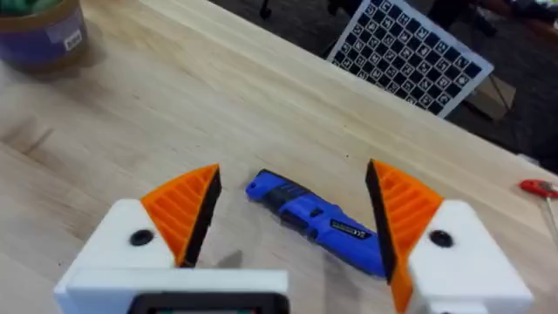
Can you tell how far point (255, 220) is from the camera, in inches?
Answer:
16.0 inches
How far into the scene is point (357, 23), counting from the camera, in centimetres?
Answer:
153.0 centimetres
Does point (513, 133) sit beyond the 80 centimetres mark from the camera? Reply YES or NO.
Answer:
YES
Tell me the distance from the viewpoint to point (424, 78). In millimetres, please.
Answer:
1411 millimetres
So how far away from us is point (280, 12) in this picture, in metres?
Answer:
2.231 metres
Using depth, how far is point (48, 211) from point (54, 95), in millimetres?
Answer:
175 millimetres
